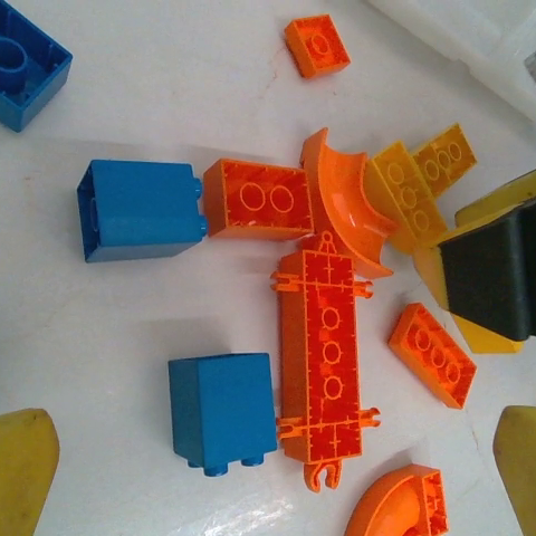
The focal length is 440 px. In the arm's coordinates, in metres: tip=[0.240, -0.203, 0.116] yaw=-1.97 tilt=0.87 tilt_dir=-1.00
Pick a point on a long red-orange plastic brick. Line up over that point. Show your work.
Long red-orange plastic brick: pixel (419, 341)
Where the gripper would land: (134, 404)
Error right in the picture ≈ 0.165 m
Error up in the picture ≈ 0.030 m
Picture right, in the arm's axes = (cos(yaw), sin(yaw)) = (cos(-1.97), sin(-1.97)) = (-0.389, -0.921)
Picture up, in the arm's axes = (-sin(yaw), cos(yaw)) = (0.921, -0.389)
Move = error right · picture right + error up · picture up = 0.165 · (-0.389, -0.921) + 0.030 · (0.921, -0.389) = (-0.037, -0.164) m
New position = tip + move = (0.240, -0.203) + (-0.037, -0.164) = (0.203, -0.367) m
Length of the move = √((-0.037)² + (-0.164)²) = 0.168 m
Lined up before the move (within 0.02 m)? 0.168 ≥ 0.02, so no
